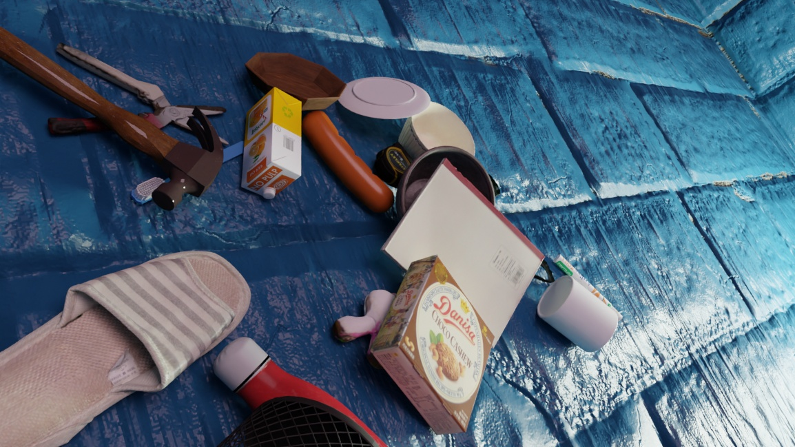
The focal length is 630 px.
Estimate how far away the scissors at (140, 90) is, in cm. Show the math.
Edges: (57, 45), (225, 112)
True size across the line of sight ≈ 19.8 cm
Apparent size = √((225 − 57)² + (112 − 45)²) = 181 px
Depth = focal length × true size / apparent size = 630 × 19.8 / 181 = 68.9 cm
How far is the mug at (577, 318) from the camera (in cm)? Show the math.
Edges: (546, 289), (610, 339)
True size across the line of sight ≈ 12.1 cm
Apparent size = √((610 − 546)² + (339 − 289)²) = 81 px
Depth = focal length × true size / apparent size = 630 × 12.1 / 81 = 94.1 cm
